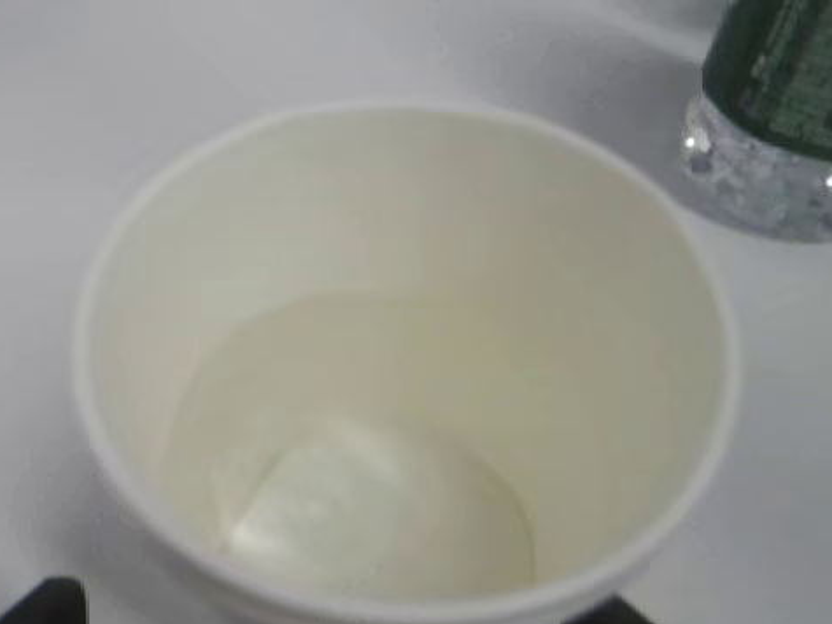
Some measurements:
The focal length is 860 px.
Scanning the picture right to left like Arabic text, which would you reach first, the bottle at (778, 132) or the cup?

The bottle.

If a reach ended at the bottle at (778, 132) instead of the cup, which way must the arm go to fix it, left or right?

Left.

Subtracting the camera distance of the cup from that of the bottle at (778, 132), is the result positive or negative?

Positive.

